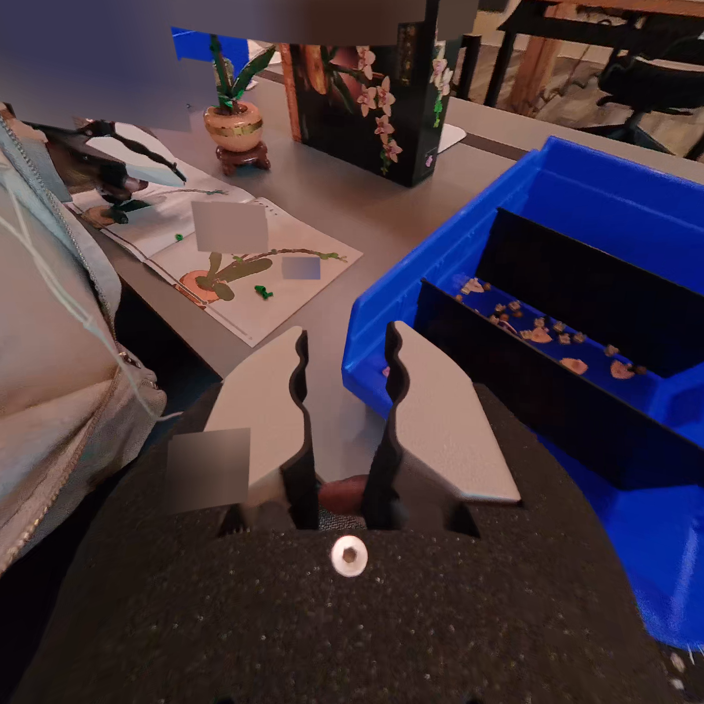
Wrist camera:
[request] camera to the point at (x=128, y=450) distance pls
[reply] Approx. 9.1 in.
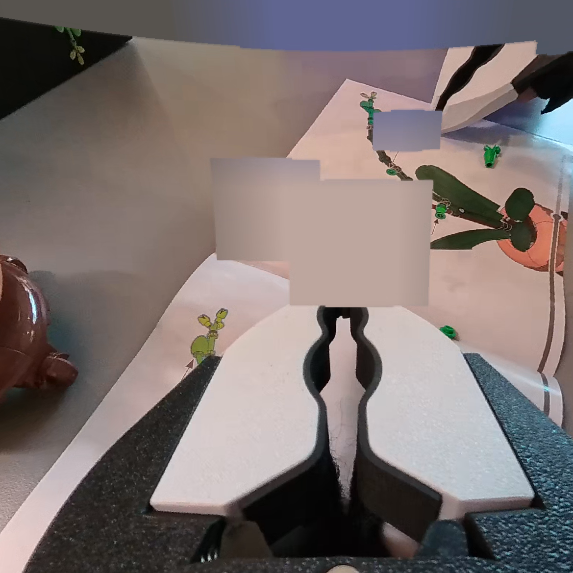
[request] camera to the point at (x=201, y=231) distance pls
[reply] Approx. 8.8 in.
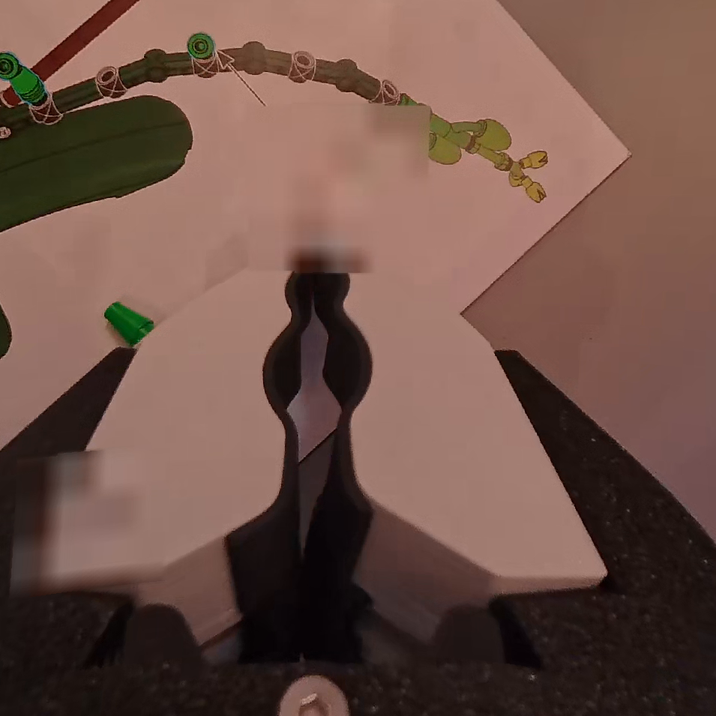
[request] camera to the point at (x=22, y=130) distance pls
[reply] Approx. 5.2 in.
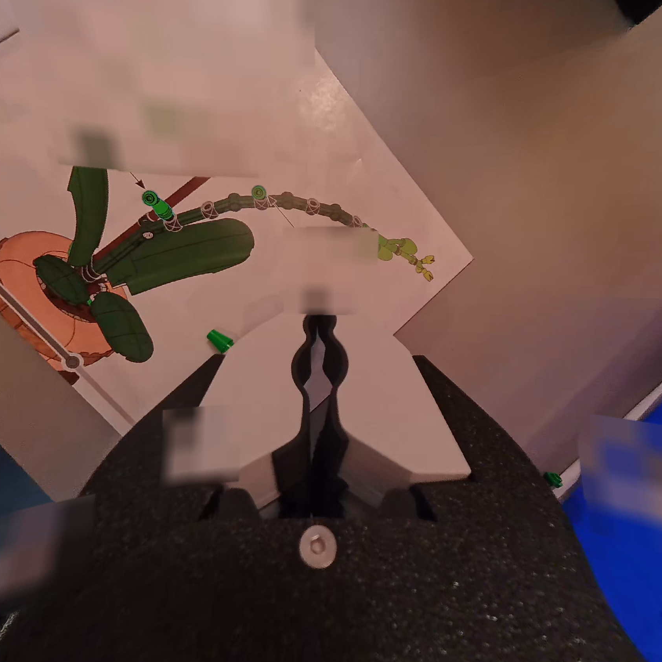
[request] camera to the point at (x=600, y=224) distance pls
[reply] Approx. 7.1 in.
